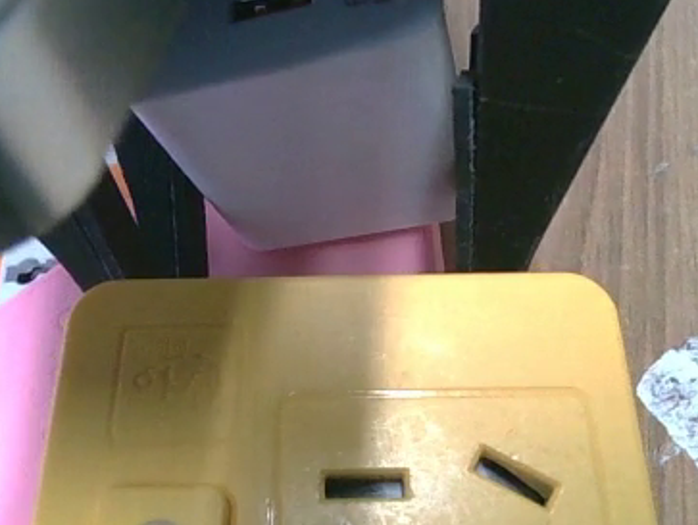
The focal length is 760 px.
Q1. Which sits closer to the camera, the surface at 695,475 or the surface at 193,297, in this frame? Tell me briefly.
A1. Closer: the surface at 193,297

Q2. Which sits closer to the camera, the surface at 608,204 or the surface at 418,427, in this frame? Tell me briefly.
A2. Closer: the surface at 418,427

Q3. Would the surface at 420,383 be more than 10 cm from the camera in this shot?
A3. no

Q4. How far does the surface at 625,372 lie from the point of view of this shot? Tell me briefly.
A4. The surface at 625,372 sits about 7.3 cm away.

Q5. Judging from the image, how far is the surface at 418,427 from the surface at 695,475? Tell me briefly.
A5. Estimated: 8.8 cm.

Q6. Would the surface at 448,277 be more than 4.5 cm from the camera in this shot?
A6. yes

